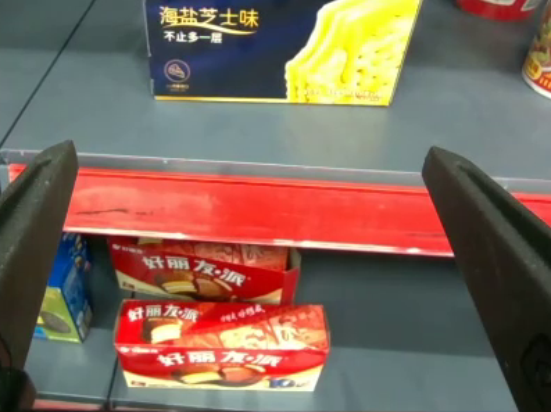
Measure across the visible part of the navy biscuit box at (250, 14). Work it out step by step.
Actual size ≈ 16.8 cm
Edges: (145, 14), (418, 14)
Size in the image = 418 - 145 = 273 px
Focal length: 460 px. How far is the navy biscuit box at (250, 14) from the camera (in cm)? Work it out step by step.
Depth = focal length * actual size / size in the image = 460 * 16.8 / 273 = 28.3 cm
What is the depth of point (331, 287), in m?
0.662
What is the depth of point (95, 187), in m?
0.272
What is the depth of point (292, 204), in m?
0.269
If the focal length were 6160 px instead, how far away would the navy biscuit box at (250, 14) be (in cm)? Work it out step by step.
Depth = focal length * actual size / size in the image = 6160 * 16.8 / 273 = 379.1 cm
